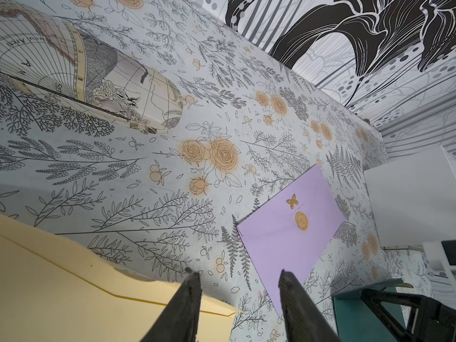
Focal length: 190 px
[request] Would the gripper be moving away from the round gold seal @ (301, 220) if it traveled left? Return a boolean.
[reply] true
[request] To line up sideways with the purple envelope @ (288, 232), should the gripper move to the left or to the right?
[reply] right
